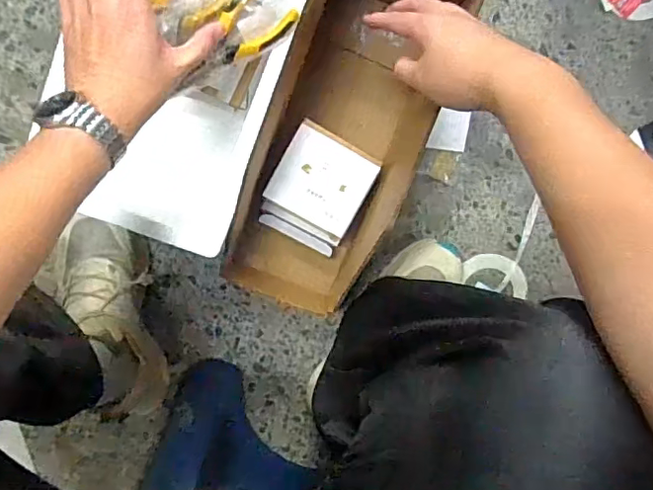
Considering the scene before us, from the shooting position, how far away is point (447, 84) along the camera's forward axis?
38.8cm

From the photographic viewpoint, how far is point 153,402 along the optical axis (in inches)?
30.38

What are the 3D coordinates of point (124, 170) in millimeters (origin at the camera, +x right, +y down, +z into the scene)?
(-230, -87, 648)

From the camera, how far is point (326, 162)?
0.640 m

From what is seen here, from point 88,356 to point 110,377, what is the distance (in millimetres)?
40

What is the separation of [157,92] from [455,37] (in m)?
0.244

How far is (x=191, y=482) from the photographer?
763 mm

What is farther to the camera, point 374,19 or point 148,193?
point 148,193

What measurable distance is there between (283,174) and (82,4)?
0.881 ft

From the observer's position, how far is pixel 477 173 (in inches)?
29.31

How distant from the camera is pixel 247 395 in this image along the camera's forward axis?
31.03 inches

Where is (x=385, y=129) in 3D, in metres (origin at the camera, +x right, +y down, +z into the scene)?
(0.078, -0.151, 0.713)

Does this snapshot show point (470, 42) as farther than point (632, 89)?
No

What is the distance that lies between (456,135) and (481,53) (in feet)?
1.185

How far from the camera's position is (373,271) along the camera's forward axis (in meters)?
0.760

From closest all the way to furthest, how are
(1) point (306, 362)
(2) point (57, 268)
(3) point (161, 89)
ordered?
(3) point (161, 89) → (2) point (57, 268) → (1) point (306, 362)

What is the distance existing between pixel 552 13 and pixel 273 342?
588 mm

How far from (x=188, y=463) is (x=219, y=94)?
491mm

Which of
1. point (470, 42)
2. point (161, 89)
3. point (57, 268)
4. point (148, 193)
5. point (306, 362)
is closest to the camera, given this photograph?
point (470, 42)

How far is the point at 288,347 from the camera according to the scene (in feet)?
2.577

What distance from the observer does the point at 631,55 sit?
72.3cm

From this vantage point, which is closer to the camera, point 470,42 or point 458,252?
point 470,42

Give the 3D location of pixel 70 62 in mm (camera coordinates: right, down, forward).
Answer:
(-202, -145, 447)
